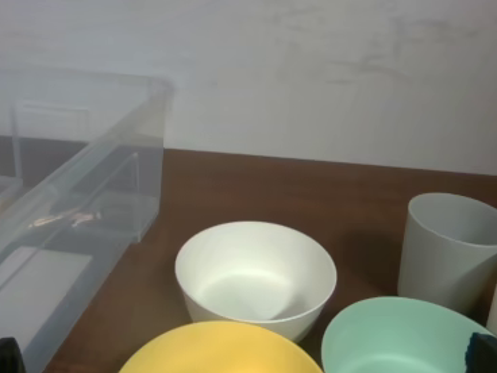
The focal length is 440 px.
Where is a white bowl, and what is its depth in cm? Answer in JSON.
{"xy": [255, 270], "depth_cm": 38.0}
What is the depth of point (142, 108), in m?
0.352
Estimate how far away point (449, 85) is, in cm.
55.2
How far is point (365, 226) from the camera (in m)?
0.472
